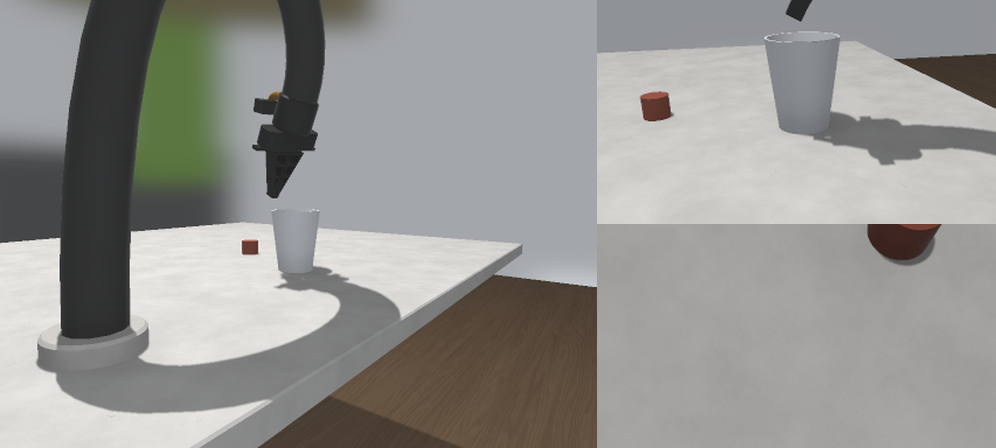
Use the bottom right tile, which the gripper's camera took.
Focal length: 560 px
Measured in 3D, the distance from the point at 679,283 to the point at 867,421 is 4.9 inches.
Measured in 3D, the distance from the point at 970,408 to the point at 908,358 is 1.6 inches.
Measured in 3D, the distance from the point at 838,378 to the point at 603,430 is 4.8 inches.
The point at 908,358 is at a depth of 11.9 inches.
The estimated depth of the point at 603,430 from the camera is 10.5 inches.
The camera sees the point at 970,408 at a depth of 11.7 inches.
